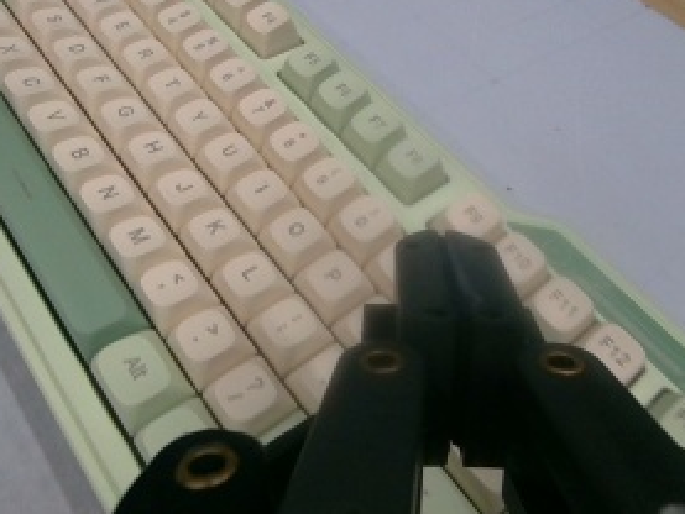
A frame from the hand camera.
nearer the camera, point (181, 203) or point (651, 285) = point (181, 203)
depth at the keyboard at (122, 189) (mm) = 168
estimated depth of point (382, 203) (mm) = 166
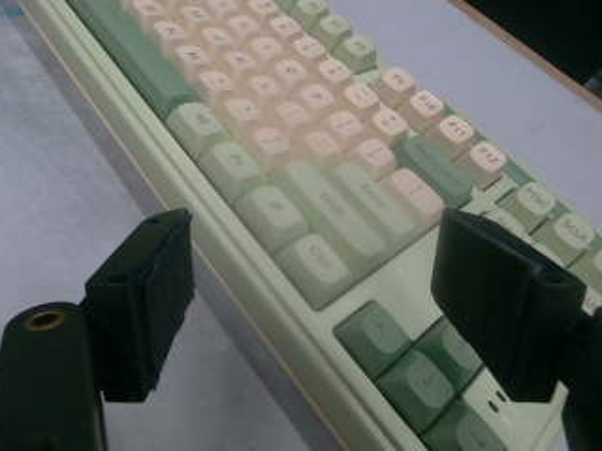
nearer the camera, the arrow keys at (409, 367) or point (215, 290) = arrow keys at (409, 367)
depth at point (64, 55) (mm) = 177
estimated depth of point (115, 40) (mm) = 168
